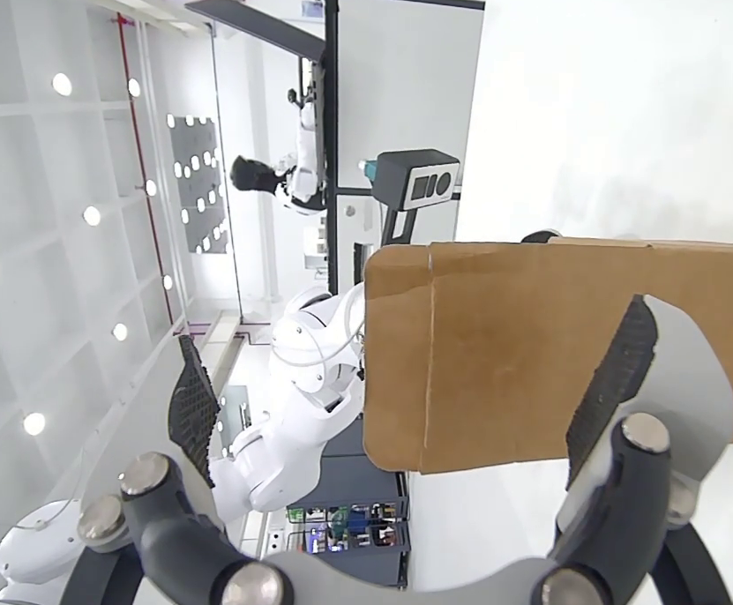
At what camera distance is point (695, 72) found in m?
0.204

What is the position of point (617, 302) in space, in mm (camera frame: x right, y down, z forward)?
(86, 1, 137)

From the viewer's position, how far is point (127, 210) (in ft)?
21.172

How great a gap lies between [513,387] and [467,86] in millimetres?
846

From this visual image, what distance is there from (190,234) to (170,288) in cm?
97.1

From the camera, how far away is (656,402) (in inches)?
2.91

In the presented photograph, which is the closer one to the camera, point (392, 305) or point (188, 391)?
point (188, 391)

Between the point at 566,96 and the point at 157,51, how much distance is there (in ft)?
25.049

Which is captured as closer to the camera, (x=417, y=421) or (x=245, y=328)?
(x=417, y=421)

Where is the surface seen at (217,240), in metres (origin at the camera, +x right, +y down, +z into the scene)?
(-2.403, -0.947, 7.044)

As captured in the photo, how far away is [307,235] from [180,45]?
3176 mm

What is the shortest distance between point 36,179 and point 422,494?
5.194m

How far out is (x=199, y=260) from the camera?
7163 mm

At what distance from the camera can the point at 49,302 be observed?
503.9 cm

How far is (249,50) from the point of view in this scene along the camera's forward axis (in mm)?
6163

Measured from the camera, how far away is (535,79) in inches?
15.71

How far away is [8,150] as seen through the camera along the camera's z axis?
14.879 ft

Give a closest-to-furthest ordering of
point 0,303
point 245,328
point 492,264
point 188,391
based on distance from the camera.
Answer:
point 188,391 → point 492,264 → point 0,303 → point 245,328

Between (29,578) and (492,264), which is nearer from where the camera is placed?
(492,264)

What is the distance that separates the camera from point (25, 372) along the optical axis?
15.357 feet

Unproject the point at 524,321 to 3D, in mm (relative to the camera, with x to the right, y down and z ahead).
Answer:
(52, 7, 138)

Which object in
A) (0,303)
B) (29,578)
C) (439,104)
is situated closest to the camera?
(29,578)

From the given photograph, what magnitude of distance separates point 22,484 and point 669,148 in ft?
19.857
